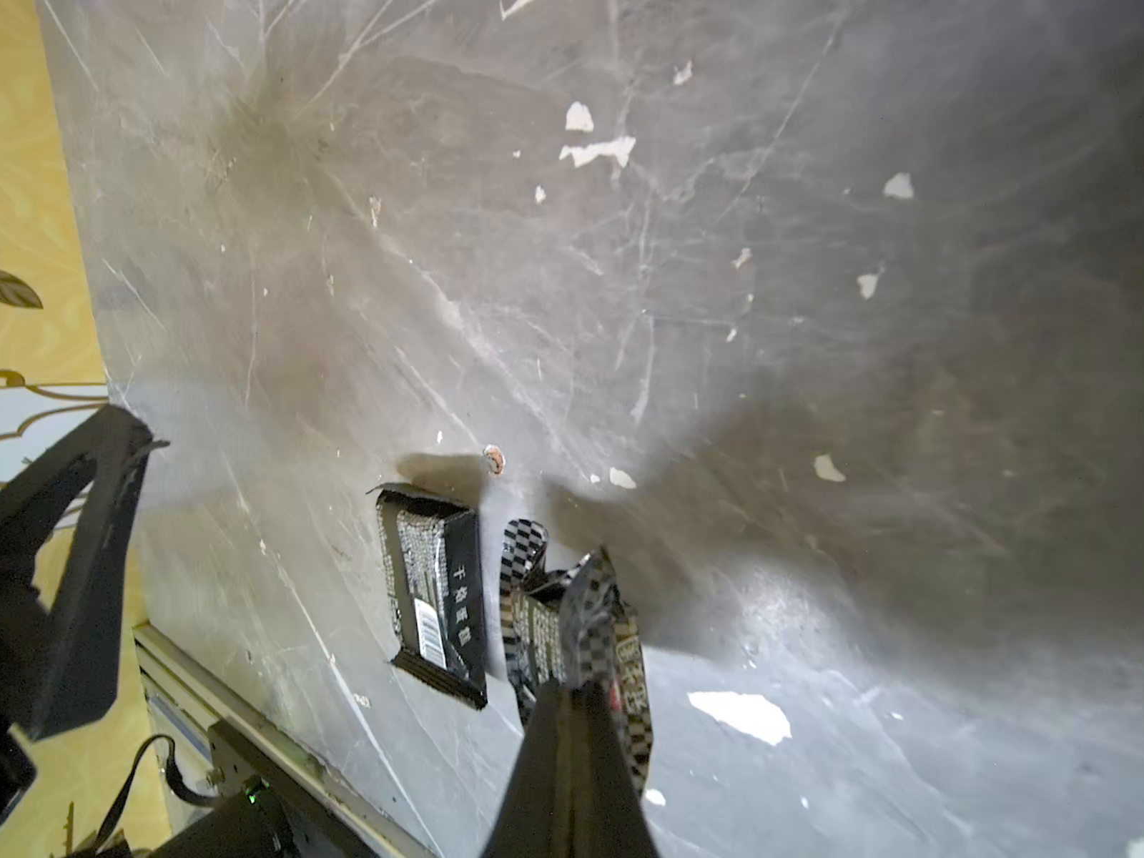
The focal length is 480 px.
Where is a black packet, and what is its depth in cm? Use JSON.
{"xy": [430, 538], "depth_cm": 16.9}
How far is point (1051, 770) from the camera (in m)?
0.098
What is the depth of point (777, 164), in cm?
11.0
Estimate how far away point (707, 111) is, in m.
0.117
